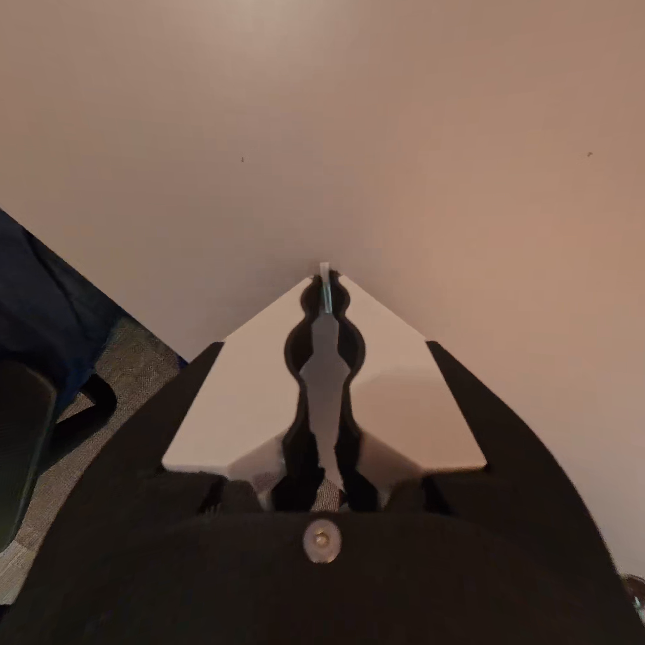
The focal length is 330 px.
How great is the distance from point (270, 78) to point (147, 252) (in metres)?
0.094

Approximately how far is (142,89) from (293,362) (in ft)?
0.441

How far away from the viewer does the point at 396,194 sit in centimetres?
14.1

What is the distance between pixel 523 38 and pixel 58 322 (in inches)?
15.62

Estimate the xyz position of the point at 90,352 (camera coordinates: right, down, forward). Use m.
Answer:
(-0.252, 0.032, 0.365)

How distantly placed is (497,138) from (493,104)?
1.2 centimetres

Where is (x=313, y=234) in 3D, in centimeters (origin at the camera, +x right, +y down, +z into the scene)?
(-0.4, -4.0, 14.9)

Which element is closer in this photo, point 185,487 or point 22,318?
point 185,487

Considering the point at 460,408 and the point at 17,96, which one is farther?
the point at 17,96

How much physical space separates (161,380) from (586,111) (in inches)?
43.98

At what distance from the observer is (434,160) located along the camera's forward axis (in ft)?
0.444

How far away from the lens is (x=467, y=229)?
0.469 feet

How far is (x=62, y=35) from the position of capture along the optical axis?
0.132 meters

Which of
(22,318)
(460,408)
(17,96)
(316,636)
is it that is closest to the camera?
(316,636)

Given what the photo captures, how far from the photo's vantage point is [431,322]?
0.516ft

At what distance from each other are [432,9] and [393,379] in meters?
0.138

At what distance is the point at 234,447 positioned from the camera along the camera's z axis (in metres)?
0.068

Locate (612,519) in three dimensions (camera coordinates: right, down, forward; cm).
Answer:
(15.8, 10.6, 18.3)

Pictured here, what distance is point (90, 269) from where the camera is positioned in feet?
0.534

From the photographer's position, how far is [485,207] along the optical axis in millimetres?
139

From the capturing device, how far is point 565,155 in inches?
5.14

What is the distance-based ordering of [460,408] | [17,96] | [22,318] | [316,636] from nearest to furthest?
[316,636]
[460,408]
[17,96]
[22,318]

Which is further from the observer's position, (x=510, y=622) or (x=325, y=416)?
(x=325, y=416)
